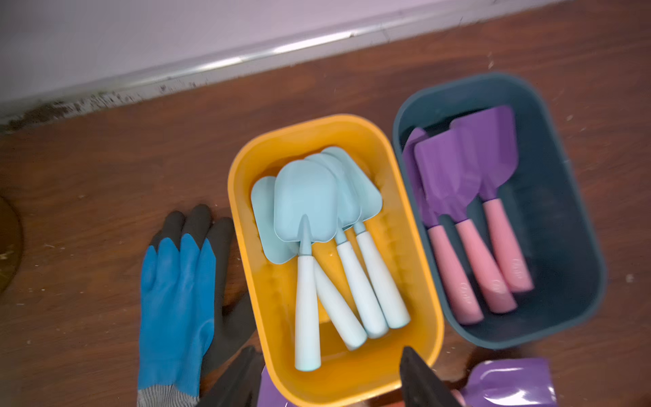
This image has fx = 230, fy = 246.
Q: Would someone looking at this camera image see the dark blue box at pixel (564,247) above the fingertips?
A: Yes.
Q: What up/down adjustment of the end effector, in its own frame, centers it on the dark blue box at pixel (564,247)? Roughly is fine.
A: Move 2 inches down.
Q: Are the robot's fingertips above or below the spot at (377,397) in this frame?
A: The robot's fingertips appear above the spot at (377,397) in the frame.
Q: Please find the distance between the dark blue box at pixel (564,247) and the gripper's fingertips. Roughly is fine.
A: Close to 12 inches.
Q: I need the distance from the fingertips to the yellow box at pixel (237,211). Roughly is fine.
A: Looks like 6 inches.
